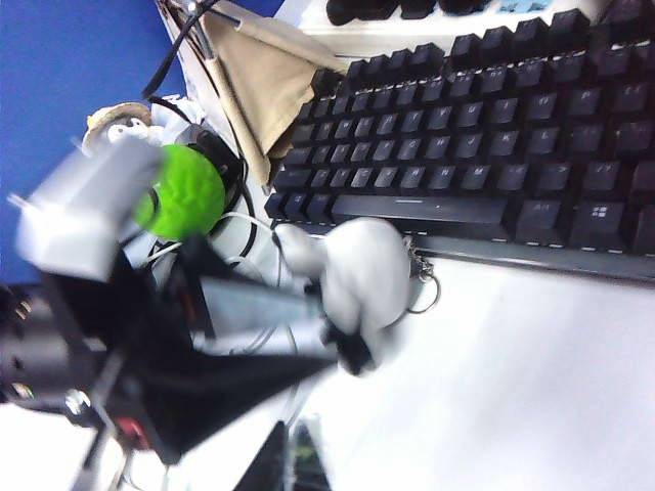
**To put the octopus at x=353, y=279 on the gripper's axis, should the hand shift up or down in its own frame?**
down

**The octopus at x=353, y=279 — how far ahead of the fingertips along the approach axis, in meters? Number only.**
0.127

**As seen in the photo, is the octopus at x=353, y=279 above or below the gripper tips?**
above

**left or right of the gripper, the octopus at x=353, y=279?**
right

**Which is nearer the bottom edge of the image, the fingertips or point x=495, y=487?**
point x=495, y=487

